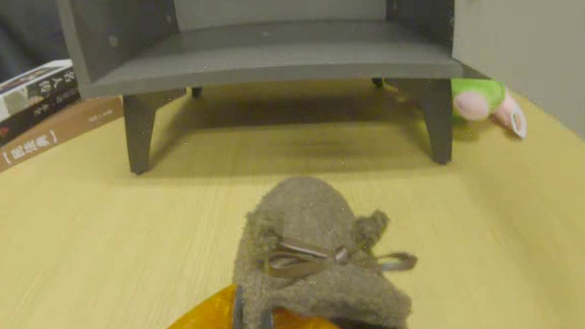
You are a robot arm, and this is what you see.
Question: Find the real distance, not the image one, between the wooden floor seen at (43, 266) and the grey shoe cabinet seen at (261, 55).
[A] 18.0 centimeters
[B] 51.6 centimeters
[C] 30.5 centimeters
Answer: C

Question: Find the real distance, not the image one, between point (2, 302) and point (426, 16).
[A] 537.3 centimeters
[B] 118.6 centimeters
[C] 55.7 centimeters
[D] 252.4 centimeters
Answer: C

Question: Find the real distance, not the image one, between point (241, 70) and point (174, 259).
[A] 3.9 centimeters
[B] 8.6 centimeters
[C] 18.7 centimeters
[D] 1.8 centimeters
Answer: C

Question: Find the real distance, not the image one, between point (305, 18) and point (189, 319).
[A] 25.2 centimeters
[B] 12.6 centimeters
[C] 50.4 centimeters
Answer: C

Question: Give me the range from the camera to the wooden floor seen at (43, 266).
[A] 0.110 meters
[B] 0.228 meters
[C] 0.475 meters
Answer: B

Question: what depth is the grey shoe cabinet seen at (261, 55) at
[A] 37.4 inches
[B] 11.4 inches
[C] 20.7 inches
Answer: B

